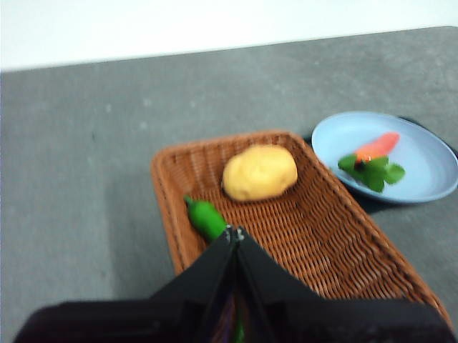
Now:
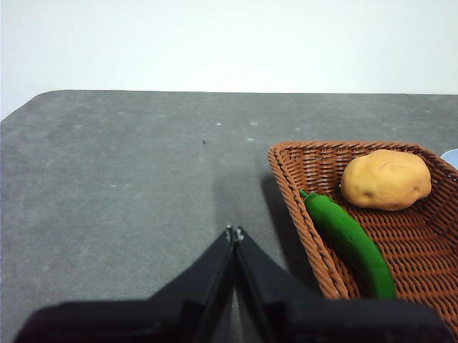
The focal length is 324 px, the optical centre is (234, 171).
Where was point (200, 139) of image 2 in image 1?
[89, 133]
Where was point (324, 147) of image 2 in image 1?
[207, 148]
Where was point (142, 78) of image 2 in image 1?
[13, 55]
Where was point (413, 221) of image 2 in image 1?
[285, 205]
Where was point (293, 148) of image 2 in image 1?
[176, 156]
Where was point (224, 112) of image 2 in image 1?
[114, 90]
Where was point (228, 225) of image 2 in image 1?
[122, 240]
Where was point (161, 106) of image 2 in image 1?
[41, 90]
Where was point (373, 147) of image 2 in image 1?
[251, 141]
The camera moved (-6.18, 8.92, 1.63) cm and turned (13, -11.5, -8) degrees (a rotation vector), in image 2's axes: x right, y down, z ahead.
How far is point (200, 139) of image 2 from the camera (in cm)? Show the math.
Match in image 1: (89, 133)
Lens distortion: small
Corrected for the turn = (89, 133) rotated by (-13, 11.5, 8) degrees = (163, 193)
Disparity in y = 193 - 139 = 54 px
Pixels from centre = 193 - 171 = 22 px
Depth = (focal length * move down - pixels from centre * move ahead) / disparity = (324 * 8.92 - 22 * 1.63) / 54 = (2890.08 - 35.86) / 54 = 2854.22 / 54 = 52.9 cm
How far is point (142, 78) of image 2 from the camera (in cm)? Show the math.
Match in image 1: (13, 55)
Lens distortion: small
Corrected for the turn = (13, 55) rotated by (-13, 11.5, 8) degrees = (117, 119)
Disparity in y = 119 - 78 = 41 px
Pixels from centre = 119 - 171 = -52 px
Depth = (focal length * move down - pixels from centre * move ahead) / disparity = (324 * 8.92 - (-52) * 1.63) / 41 = (2890.08 - (-84.76)) / 41 = 2974.84 / 41 = 72.6 cm
